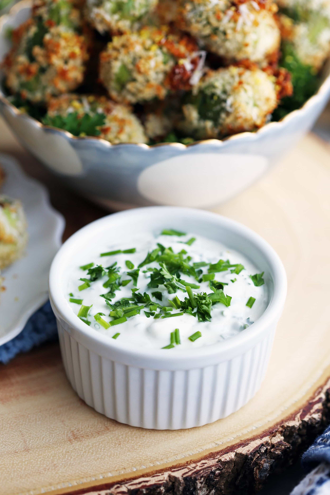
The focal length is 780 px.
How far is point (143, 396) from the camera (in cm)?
26.5
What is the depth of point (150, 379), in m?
0.26
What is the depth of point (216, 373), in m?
0.26
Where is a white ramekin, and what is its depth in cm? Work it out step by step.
Pixel: (160, 369)
Edges: (88, 404), (266, 244)
Apparent span = √((266 - 88)² + (404 - 244)²) = 239 px
Actual span ≈ 8.3 cm
Distance = focal length × actual span / apparent span = 780 × 8.3 / 239 = 27.1 cm
